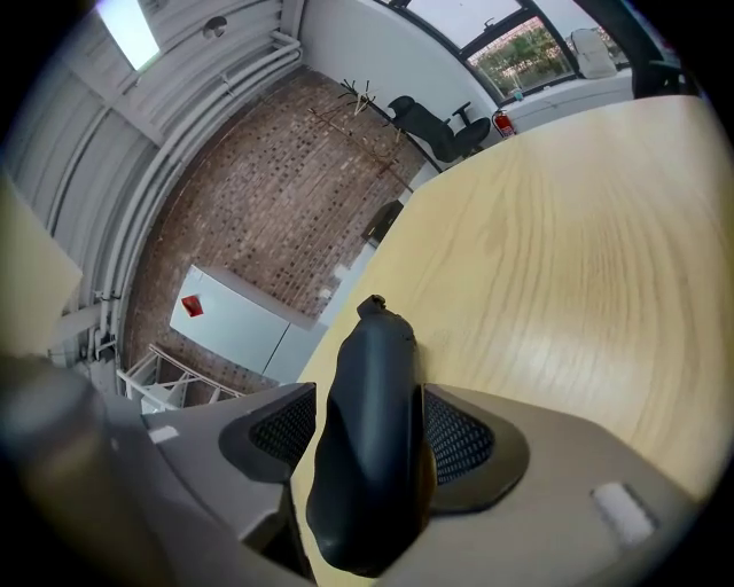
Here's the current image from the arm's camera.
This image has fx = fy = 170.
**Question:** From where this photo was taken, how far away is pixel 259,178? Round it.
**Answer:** 133 cm

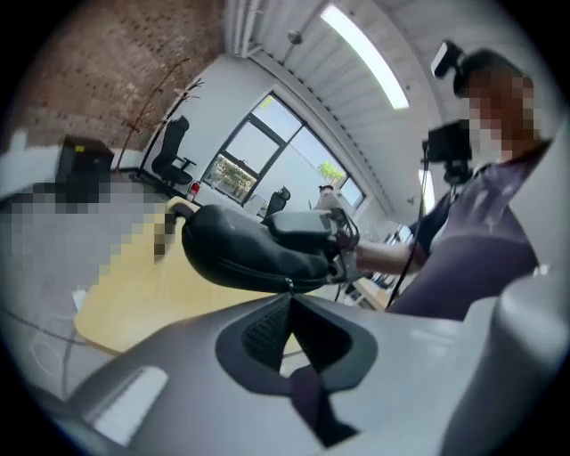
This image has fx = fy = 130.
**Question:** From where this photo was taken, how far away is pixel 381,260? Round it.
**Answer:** 22 cm

